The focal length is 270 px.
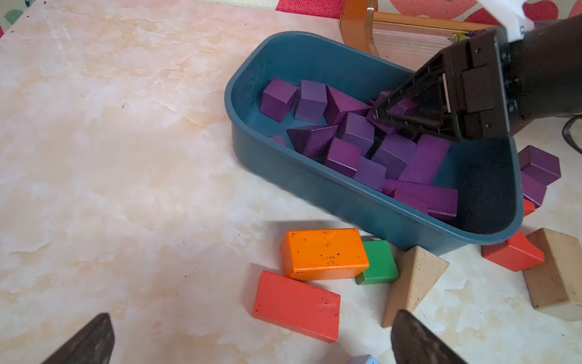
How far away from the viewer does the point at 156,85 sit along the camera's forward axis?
0.986 feet

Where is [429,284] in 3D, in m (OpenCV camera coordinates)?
(0.097, 0.068, 0.220)

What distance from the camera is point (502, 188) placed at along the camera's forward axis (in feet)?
0.821

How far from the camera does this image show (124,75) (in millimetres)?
298

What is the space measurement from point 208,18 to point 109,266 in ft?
1.177

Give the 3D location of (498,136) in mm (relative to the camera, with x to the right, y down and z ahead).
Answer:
(126, -27, 191)

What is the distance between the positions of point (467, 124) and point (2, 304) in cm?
33.9

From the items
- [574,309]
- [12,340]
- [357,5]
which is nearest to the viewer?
[12,340]

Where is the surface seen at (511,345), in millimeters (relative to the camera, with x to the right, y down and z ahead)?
(164, 116, 244)

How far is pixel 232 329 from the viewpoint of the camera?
19.7 cm

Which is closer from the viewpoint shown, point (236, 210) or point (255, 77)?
point (236, 210)

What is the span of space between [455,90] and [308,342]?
189 mm

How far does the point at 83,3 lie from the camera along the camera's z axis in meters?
0.353

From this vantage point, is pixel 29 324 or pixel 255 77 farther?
pixel 255 77

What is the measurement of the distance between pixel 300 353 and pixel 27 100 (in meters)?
0.348

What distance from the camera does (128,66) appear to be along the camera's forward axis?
308 mm

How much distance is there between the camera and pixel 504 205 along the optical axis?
0.238 meters

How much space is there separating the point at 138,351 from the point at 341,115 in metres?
0.265

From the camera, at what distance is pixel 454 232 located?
203 mm

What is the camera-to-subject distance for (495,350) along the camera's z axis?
23.9 cm

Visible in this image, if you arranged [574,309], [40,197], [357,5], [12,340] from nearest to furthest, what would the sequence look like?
[12,340] → [40,197] → [574,309] → [357,5]

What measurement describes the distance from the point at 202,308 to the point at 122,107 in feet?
0.709

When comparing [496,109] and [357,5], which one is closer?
[496,109]
